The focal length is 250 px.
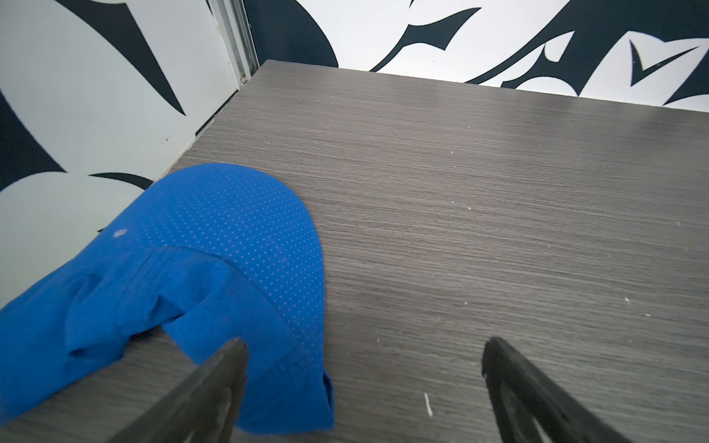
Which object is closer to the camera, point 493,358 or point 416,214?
point 493,358

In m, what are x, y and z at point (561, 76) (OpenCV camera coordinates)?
(0.306, -0.195, 0.380)

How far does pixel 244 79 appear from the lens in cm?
41.3

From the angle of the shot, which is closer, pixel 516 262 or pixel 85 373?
pixel 85 373

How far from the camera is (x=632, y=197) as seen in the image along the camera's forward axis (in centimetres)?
24.2

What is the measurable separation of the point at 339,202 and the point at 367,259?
0.196 feet

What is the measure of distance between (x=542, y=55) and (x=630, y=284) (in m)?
0.33

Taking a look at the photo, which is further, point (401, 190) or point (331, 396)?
point (401, 190)

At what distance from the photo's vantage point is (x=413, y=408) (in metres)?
0.14

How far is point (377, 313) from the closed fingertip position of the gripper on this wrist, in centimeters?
7.4

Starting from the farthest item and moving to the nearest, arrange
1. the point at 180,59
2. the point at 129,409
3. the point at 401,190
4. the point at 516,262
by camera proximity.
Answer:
the point at 180,59 → the point at 401,190 → the point at 516,262 → the point at 129,409

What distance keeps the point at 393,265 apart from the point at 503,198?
12.9 centimetres

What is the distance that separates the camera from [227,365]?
0.270ft

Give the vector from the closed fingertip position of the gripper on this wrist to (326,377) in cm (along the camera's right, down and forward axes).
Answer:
(-1.9, 3.5, 4.3)

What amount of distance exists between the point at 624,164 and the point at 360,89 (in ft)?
1.07

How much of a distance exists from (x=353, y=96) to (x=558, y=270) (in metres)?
0.30

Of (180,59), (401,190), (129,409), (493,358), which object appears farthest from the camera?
(180,59)

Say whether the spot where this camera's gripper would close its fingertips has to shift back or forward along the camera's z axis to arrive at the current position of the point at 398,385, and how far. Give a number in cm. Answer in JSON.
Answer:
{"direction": "forward", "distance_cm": 4.8}

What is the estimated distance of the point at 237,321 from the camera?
122mm

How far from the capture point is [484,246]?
7.90 inches

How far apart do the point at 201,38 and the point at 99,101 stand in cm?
16.7

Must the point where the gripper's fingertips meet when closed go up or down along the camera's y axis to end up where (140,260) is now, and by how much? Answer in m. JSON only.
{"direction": "up", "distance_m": 0.026}

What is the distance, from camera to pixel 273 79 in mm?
365

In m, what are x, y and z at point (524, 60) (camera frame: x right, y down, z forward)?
(0.247, -0.216, 0.376)

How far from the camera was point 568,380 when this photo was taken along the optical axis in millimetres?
146

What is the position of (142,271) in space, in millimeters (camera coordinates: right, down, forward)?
(-118, 29, 133)

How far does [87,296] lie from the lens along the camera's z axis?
128 mm
